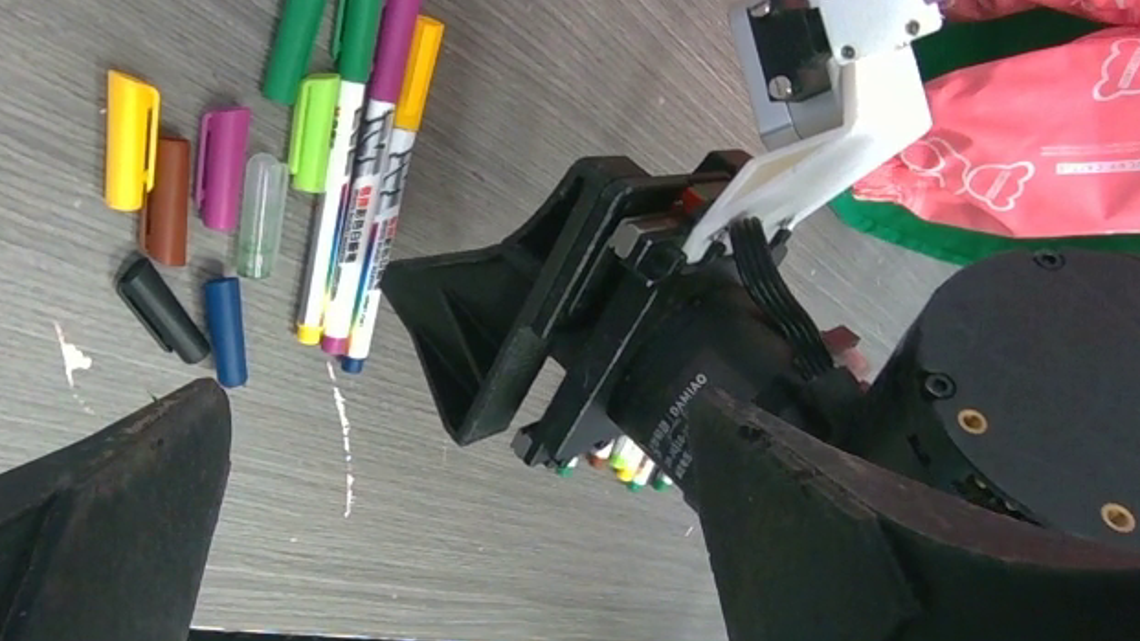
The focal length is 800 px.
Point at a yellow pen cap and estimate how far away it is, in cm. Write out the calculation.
Location: (131, 94)
Edges: (129, 210), (134, 80)
Size in the image = √((134 − 129)² + (210 − 80)²) = 130 px
Real size ≈ 4.0 cm
Depth = focal length × real size / size in the image = 800 × 4.0 / 130 = 24.6 cm
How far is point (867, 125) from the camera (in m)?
0.18
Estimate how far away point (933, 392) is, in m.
0.13
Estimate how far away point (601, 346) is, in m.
0.21
